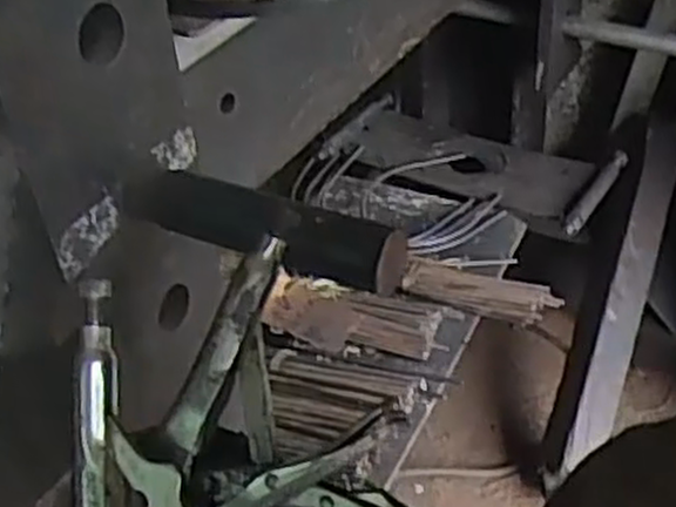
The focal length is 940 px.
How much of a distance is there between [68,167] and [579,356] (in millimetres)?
1223

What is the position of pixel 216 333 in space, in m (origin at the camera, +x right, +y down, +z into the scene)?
(-0.047, 0.031, 0.367)

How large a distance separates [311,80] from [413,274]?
48.4 centimetres

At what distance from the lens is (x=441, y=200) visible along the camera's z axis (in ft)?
4.382

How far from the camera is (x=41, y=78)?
0.437m

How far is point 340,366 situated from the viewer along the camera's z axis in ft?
3.551

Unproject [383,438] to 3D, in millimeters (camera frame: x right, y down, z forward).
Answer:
(49, 200, 1013)

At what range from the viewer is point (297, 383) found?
3.470 feet

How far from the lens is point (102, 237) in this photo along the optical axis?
506mm

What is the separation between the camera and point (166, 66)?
521mm

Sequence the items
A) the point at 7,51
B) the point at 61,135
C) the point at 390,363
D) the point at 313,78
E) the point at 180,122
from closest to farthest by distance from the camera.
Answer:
the point at 7,51 < the point at 61,135 < the point at 180,122 < the point at 313,78 < the point at 390,363

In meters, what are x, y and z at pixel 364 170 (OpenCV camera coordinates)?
(0.040, -0.124, 1.401)

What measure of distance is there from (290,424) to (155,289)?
1.550ft

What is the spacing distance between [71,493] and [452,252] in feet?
3.020

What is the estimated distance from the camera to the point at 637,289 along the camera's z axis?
1.419 m

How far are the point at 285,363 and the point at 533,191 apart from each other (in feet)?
1.506

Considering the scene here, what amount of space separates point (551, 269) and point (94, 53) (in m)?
1.152

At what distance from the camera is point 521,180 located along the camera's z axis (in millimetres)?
1339

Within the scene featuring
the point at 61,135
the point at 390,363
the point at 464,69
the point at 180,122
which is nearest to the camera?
the point at 61,135

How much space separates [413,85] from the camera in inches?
55.67

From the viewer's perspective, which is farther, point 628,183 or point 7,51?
point 628,183

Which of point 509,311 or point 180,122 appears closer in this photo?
point 180,122
